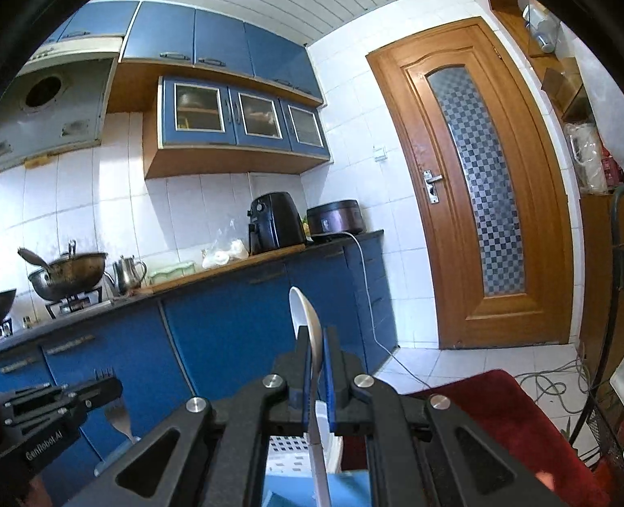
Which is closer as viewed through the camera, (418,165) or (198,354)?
(198,354)

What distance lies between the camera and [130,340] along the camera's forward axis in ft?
1.55

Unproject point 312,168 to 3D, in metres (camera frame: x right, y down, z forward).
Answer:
(0.000, -0.608, 1.703)

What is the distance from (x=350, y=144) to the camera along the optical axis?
1480 mm

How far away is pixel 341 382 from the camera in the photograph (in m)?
0.07

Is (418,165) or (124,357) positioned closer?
(124,357)

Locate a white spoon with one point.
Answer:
(310, 325)

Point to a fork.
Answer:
(118,419)

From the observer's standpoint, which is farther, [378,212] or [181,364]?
[378,212]

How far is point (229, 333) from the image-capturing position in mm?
689

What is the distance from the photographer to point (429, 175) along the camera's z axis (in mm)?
1184

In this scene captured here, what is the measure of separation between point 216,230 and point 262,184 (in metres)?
0.46

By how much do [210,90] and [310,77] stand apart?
818 millimetres

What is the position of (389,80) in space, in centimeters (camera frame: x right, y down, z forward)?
(45.5, -105.1, 117.8)

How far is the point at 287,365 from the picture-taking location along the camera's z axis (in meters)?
0.09

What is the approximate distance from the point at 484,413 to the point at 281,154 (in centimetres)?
136.3

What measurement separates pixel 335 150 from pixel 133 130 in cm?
124.6

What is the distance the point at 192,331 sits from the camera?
0.61 m

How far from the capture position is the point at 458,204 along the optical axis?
1118mm
